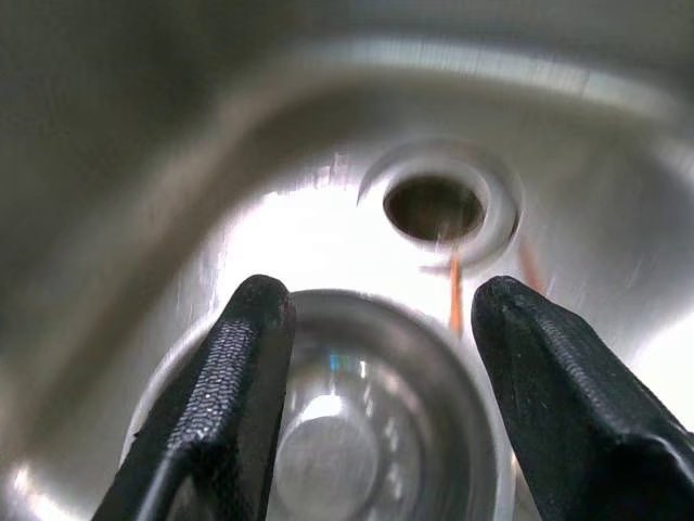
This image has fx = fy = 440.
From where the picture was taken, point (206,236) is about 31.5 cm away.
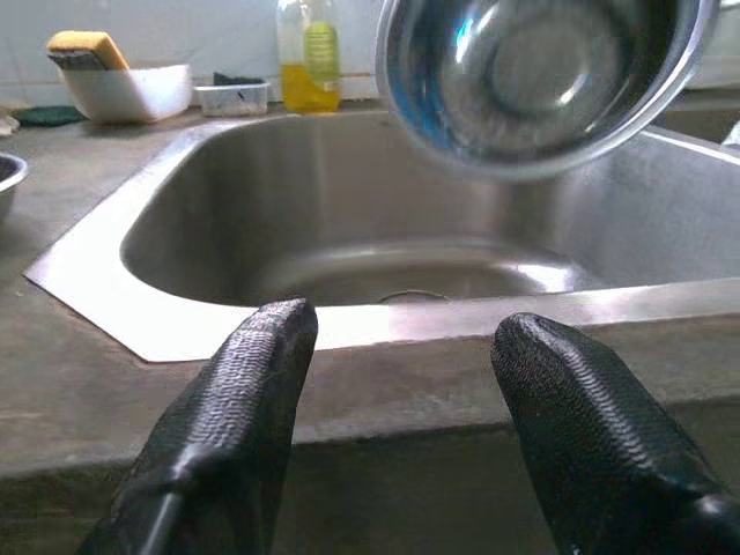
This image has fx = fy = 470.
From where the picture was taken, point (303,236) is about 59.2 cm away.
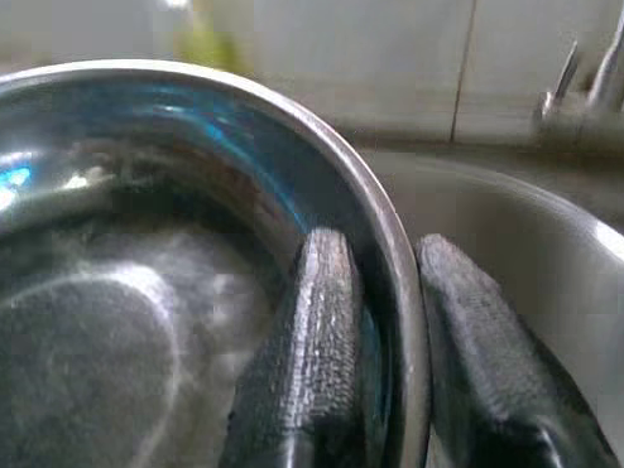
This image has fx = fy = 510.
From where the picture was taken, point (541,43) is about 40.2 cm away.
